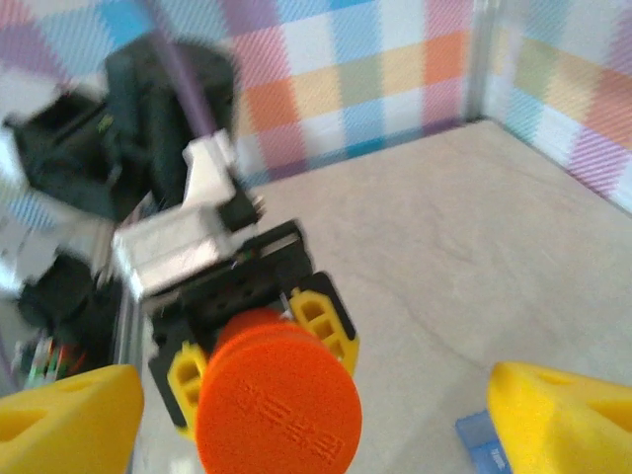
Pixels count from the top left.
estimated depth of point (332, 295) (metres): 0.20
sensor-to-orange cap at (278, 400) distance (metres): 0.12
lens-to-point (333, 44) distance (metres): 0.68
point (333, 44)–the orange cap at (278, 400) distance (metres): 0.69
